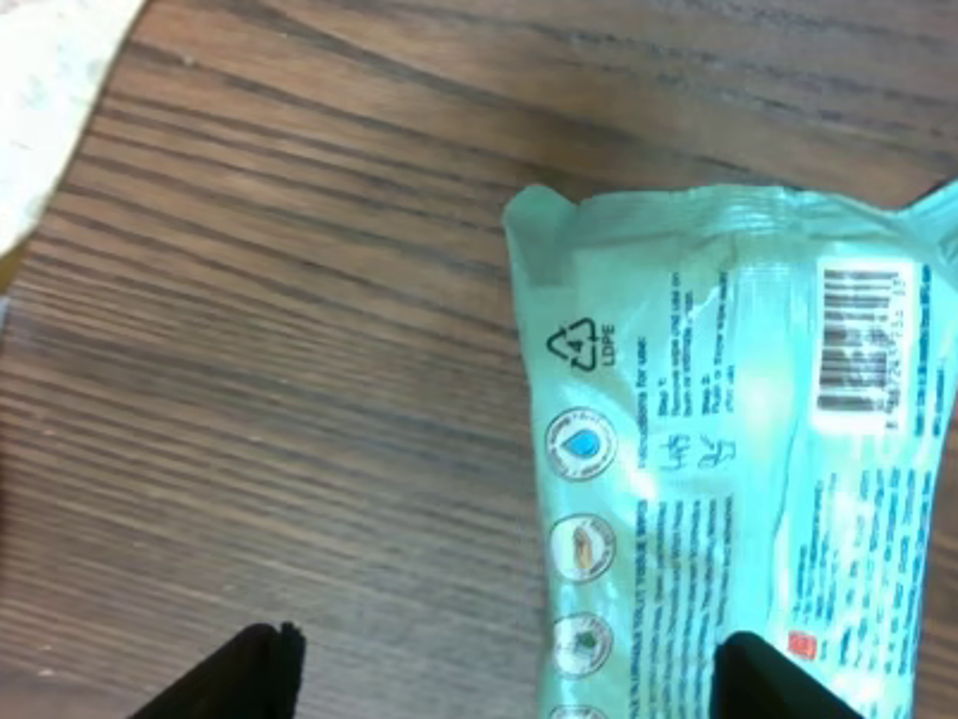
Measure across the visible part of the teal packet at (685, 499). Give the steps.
Real span: about 7.7 cm
Opposite edges: (537, 503), (934, 494)
Apparent span = sqrt((934 - 537)^2 + (503 - 494)^2) = 397 px
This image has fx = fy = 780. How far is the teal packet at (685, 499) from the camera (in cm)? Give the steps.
Depth = focal length * real span / apparent span = 780 * 7.7 / 397 = 15.1 cm
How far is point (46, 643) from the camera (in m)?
0.185
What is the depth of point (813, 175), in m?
0.140
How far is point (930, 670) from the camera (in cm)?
16.5
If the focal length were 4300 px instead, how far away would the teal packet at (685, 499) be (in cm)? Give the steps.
Depth = focal length * real span / apparent span = 4300 * 7.7 / 397 = 83.4 cm
